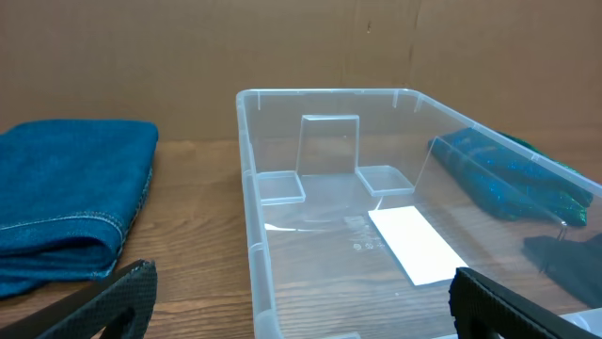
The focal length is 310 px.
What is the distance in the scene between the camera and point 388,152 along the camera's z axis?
19.85 inches

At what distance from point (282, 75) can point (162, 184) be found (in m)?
0.289

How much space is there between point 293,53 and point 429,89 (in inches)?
12.20

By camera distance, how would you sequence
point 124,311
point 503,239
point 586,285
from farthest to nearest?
point 503,239 > point 586,285 > point 124,311

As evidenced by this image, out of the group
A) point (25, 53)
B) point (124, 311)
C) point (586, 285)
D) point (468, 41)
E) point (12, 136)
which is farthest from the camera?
point (468, 41)

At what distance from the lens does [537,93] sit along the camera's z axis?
2.389 feet

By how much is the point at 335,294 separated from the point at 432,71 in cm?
53.4

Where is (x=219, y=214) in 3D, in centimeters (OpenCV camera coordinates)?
(-10.8, 5.7, 39.6)

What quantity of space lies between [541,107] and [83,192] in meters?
0.951

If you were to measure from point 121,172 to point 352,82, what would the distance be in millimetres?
441

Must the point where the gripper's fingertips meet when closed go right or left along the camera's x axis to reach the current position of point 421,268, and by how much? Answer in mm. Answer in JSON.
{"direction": "right", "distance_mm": 130}

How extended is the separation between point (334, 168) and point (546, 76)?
1.993ft

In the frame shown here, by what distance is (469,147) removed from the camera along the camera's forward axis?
371mm

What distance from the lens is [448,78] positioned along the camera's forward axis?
657 mm

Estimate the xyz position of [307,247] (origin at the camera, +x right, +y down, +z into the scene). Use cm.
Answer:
(0.5, 8.8, 35.0)

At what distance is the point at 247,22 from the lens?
1.701 feet

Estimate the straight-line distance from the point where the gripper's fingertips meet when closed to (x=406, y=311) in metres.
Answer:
0.234

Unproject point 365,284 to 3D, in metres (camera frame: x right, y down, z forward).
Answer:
(0.063, 0.115, 0.308)

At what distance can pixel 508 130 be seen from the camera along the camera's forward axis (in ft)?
2.462

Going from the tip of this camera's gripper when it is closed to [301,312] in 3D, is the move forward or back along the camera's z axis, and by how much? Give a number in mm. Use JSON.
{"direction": "forward", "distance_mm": 182}

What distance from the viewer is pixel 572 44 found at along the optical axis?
0.684 meters

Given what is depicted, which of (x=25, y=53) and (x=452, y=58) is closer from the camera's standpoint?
(x=25, y=53)

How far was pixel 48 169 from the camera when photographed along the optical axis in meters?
0.378

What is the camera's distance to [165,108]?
557 mm

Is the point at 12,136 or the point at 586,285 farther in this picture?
the point at 12,136

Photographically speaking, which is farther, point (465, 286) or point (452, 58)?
point (452, 58)

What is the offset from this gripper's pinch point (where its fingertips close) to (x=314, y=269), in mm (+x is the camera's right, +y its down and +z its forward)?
(14, 71, 226)
